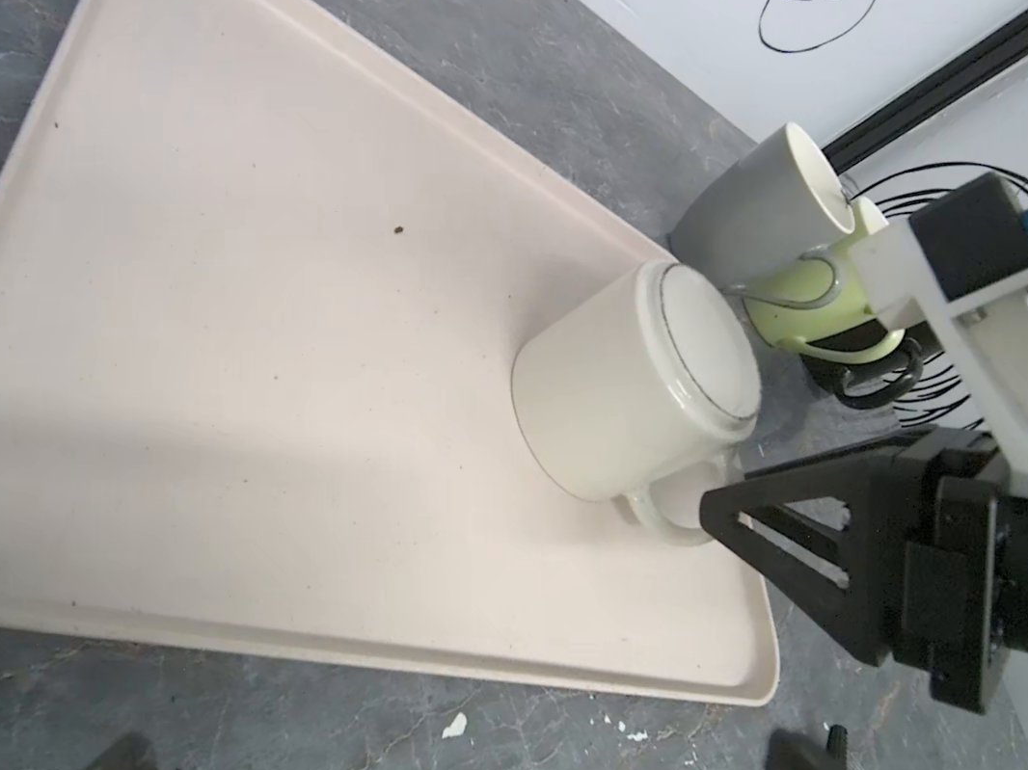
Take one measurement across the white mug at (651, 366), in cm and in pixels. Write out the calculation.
Actual size ~ 10.9 cm
Endpoints: (587, 500), (697, 272)
Size in pixels = sqrt((697 - 587)**2 + (500 - 272)**2) = 253 px
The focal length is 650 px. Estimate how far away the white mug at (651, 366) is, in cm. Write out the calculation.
Depth = focal length * actual size / size in pixels = 650 * 10.9 / 253 = 28.0 cm
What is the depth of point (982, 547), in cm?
18.2
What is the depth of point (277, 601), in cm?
20.0
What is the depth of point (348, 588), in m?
0.217
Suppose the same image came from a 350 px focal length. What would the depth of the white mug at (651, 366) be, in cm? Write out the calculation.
Depth = focal length * actual size / size in pixels = 350 * 10.9 / 253 = 15.1 cm
